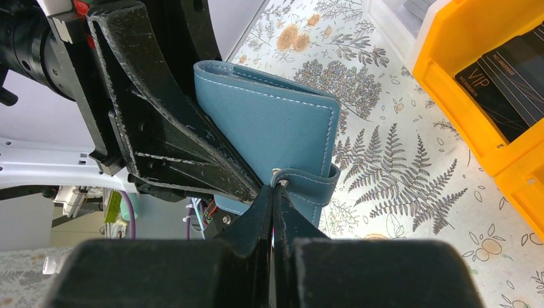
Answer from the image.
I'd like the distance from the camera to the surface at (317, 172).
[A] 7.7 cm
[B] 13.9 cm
[B]

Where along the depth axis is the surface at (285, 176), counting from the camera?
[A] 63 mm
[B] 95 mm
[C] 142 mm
[C]

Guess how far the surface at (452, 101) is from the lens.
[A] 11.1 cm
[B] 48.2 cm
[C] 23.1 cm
[C]

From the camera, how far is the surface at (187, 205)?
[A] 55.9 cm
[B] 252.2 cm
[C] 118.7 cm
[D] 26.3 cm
[A]

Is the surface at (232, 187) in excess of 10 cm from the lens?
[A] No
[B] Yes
[B]

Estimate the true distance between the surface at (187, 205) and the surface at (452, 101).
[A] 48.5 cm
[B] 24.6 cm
[A]

